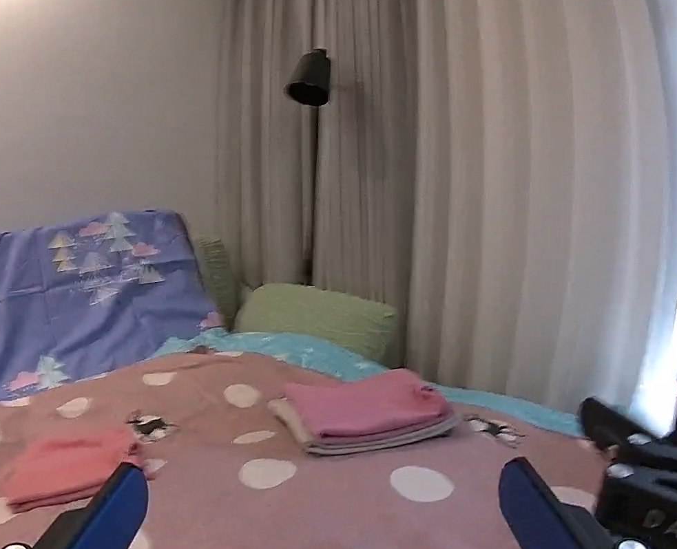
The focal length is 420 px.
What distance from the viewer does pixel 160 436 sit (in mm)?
626

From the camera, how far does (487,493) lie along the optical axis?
15.87 inches

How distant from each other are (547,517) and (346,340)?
100.1 centimetres

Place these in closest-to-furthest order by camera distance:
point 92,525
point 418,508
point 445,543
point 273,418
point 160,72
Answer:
point 92,525 < point 445,543 < point 418,508 < point 273,418 < point 160,72

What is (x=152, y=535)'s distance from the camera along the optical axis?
32.6 centimetres

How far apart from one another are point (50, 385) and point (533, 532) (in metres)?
1.122

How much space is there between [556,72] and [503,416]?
0.866 metres

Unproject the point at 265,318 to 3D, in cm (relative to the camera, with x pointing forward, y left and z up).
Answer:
(128.9, 22.5, -13.2)

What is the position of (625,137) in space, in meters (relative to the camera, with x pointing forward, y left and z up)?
(0.810, -0.678, 0.357)

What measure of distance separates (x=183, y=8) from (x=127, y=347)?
56.81 inches

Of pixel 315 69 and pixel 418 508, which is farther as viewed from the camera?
pixel 315 69

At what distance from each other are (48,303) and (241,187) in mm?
897

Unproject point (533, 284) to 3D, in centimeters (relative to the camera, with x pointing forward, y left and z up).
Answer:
(101.9, -50.3, -1.1)

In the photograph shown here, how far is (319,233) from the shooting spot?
140.6 centimetres

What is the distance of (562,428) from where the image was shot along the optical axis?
1.965 feet

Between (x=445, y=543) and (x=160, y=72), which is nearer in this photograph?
(x=445, y=543)

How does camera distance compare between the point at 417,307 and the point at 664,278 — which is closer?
the point at 664,278

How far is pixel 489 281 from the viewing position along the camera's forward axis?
43.57 inches

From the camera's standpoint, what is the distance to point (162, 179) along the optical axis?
152.9 centimetres

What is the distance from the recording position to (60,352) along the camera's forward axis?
3.113 ft

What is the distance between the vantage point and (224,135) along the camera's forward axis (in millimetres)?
1691

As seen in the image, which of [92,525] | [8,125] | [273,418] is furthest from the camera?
[8,125]

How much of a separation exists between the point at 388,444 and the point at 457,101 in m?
0.962
